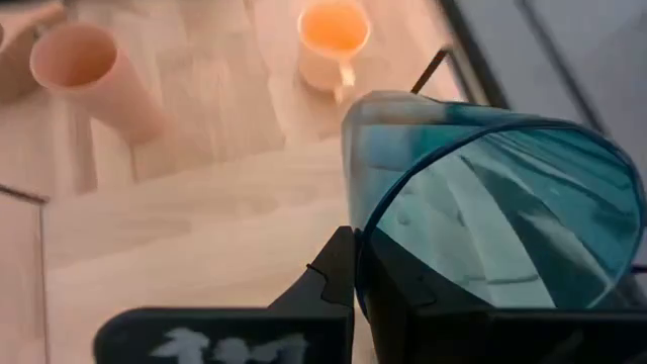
With the gripper opened to 3 centimeters, will the cup seen at 82,67 fit between the fingers? (yes/no) -> no
Find the distance between the cup seen at 82,67 and the camera. -> 32.1 centimeters
